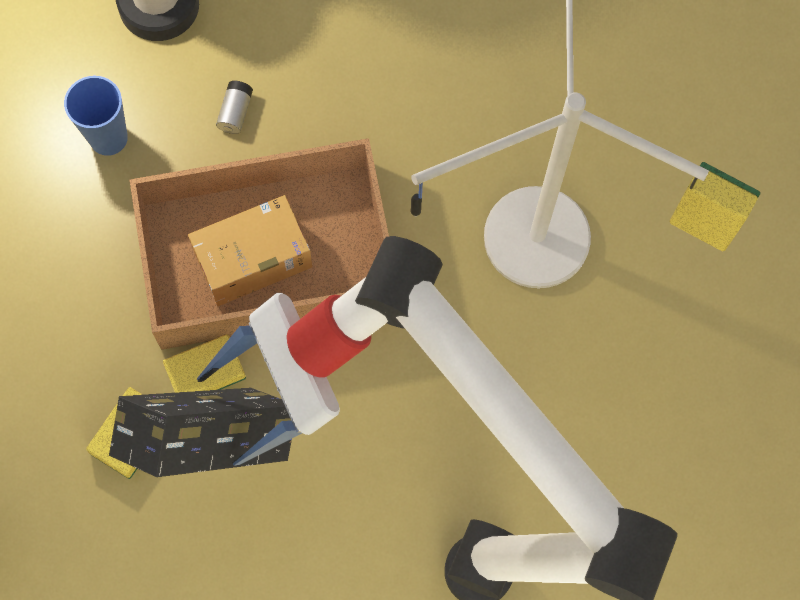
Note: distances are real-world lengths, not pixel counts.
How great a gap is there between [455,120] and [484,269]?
209 millimetres

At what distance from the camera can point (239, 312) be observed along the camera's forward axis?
5.780 ft

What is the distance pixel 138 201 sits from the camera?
1806mm

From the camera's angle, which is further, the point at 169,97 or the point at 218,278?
the point at 169,97

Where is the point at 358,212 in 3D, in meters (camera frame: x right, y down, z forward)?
(-0.053, -0.112, 1.880)

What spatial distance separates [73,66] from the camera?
6.370ft

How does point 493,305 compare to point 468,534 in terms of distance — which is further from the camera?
point 493,305

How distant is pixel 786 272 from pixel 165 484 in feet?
2.69

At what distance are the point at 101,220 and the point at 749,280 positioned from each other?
2.709 ft

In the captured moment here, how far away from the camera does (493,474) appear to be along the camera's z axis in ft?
5.84

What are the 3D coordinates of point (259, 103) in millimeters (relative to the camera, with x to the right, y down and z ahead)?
(-184, -257, 1928)

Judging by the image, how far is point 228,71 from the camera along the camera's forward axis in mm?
1942

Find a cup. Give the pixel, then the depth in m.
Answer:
[96,109], 1.882 m

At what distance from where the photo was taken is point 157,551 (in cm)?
174.8

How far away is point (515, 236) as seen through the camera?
1.86 m

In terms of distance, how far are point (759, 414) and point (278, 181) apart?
0.67m

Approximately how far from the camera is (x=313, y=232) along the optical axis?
187.1 centimetres

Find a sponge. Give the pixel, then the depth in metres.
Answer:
(193,364), 1.792 metres

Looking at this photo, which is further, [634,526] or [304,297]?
[304,297]
